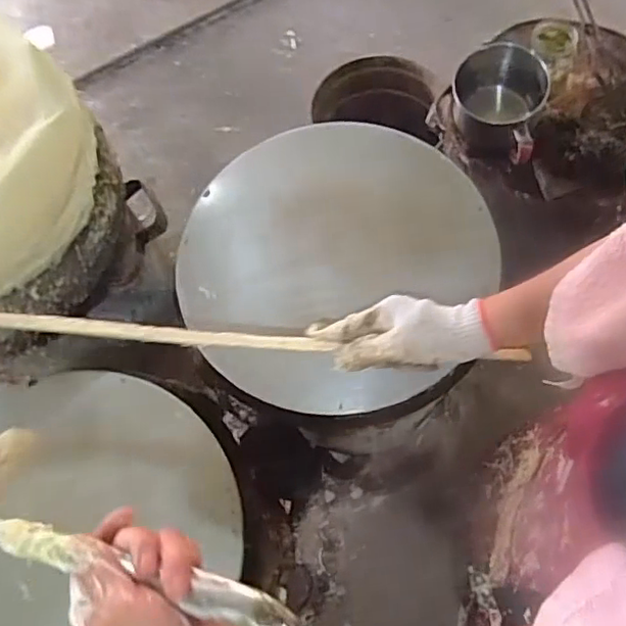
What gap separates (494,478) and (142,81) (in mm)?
1691

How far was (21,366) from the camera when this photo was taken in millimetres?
960

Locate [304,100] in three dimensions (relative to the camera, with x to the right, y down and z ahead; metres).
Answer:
(-0.015, -0.658, 1.891)

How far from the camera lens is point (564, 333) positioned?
0.33m

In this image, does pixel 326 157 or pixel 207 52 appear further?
pixel 207 52

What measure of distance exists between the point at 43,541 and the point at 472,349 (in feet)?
1.22

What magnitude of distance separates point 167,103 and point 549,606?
1905 millimetres

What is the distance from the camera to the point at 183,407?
27.43 inches

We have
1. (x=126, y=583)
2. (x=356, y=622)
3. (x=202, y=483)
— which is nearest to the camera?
(x=126, y=583)

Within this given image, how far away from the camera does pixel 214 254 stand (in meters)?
0.75

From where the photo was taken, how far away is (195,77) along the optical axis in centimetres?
194.3

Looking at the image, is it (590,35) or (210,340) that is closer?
(210,340)

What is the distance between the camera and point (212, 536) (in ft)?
2.06

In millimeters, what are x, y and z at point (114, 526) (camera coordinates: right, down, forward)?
(-127, 141, 411)

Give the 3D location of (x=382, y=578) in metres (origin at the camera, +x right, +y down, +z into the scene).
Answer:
(0.161, 0.601, 1.321)

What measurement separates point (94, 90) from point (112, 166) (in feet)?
4.07

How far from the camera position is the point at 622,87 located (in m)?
0.94

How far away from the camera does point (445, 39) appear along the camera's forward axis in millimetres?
1966

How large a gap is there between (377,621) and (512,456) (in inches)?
30.56

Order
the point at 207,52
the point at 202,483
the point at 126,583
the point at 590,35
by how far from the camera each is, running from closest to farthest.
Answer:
the point at 126,583, the point at 202,483, the point at 590,35, the point at 207,52

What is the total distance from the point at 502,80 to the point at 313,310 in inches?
19.95

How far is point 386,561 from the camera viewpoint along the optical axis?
1337 mm

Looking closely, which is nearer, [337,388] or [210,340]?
[210,340]
